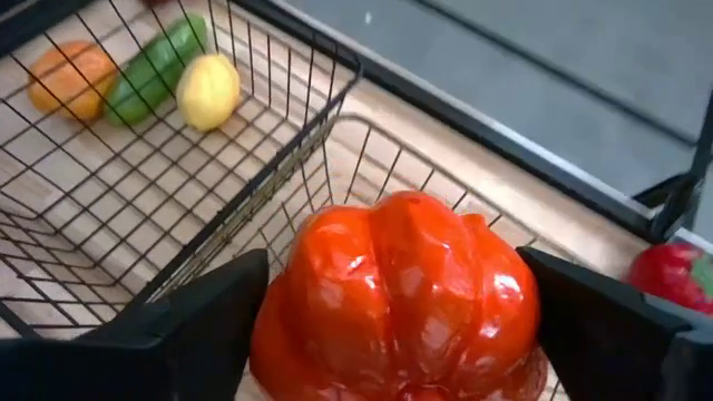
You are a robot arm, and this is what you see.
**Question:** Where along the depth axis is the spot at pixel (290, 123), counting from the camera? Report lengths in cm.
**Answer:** about 41.6 cm

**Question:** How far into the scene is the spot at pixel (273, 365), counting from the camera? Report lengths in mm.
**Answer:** about 82 mm

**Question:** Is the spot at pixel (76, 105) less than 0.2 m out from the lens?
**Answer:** no

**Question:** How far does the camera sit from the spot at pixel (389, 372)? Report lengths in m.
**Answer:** about 0.075 m

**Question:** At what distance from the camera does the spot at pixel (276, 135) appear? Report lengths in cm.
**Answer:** about 40.6 cm

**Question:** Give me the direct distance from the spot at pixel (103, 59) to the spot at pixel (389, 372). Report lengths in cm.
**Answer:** about 45.0 cm

